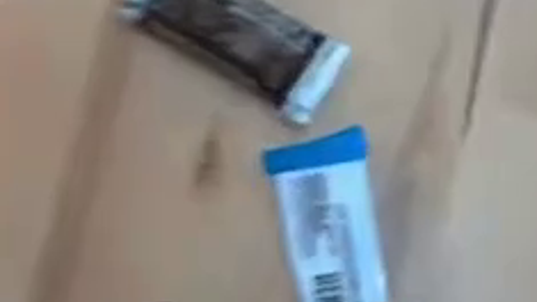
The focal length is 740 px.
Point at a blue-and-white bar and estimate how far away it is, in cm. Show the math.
Pixel: (327, 273)
Endpoints: (295, 284), (383, 270)
Size in the image = √((383 - 295)² + (284 - 270)²) = 89 px
Physical size ≈ 2.9 cm
Depth = focal length · physical size / size in the image = 740 · 2.9 / 89 = 24.1 cm
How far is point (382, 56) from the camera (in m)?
0.26
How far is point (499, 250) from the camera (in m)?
0.25
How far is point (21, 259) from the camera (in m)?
0.26
